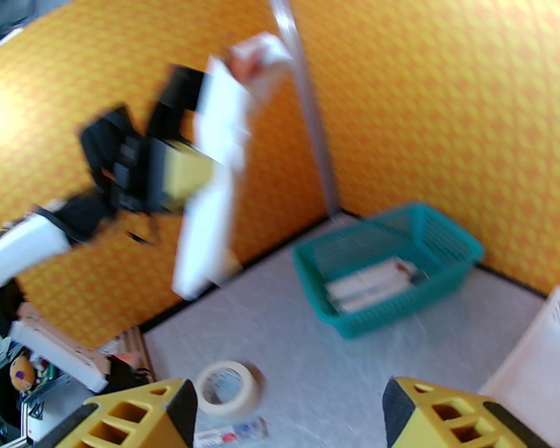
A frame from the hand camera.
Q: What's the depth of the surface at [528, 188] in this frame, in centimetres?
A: 39.5 centimetres from the camera.
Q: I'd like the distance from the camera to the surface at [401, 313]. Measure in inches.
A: About 20.2 inches.
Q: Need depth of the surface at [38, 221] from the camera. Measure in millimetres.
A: 253 millimetres or so.
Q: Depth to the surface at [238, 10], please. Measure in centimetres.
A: Its depth is about 59.9 centimetres.
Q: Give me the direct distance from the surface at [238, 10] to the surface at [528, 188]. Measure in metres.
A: Around 0.823 metres.
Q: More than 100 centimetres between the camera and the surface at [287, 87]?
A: No
